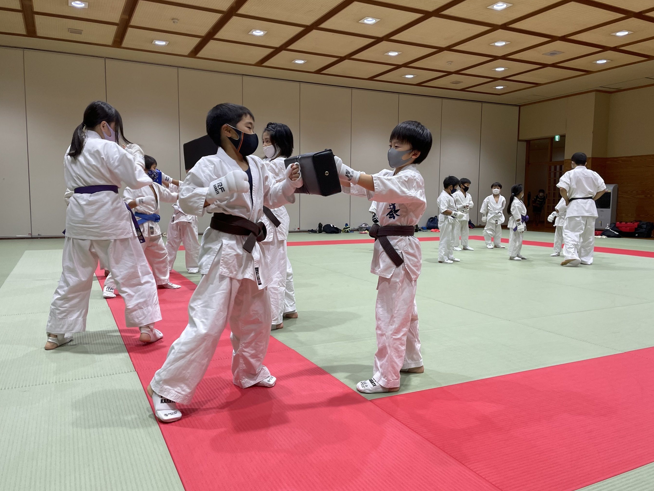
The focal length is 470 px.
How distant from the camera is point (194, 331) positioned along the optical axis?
2211 millimetres

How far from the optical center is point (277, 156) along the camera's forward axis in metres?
3.77

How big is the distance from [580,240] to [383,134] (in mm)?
8103

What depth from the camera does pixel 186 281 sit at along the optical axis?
5.85 m

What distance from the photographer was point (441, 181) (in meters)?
15.5

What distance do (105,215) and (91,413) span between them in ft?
4.55

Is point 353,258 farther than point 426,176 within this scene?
No

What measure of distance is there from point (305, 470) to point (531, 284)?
15.7ft

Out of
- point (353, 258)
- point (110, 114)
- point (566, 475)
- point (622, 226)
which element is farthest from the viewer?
point (622, 226)

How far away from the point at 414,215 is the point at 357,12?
6940 mm

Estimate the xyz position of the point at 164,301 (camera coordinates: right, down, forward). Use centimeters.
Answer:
(-166, 56, 475)

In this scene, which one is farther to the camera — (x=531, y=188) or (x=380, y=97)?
(x=531, y=188)

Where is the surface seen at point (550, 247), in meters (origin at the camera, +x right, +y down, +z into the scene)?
(4.99, 0.04, 10.48)

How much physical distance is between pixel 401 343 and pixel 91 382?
69.6 inches

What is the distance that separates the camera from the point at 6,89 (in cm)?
1035

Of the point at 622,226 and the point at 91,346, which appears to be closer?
the point at 91,346

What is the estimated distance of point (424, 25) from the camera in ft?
29.2

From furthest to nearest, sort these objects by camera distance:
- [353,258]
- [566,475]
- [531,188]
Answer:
[531,188] → [353,258] → [566,475]

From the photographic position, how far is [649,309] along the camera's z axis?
449 cm

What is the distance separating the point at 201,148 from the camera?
9908 mm

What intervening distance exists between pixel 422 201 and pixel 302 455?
1.39 m

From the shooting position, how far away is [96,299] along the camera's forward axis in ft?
15.7

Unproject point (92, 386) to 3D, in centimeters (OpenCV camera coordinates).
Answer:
(-130, 78, 259)
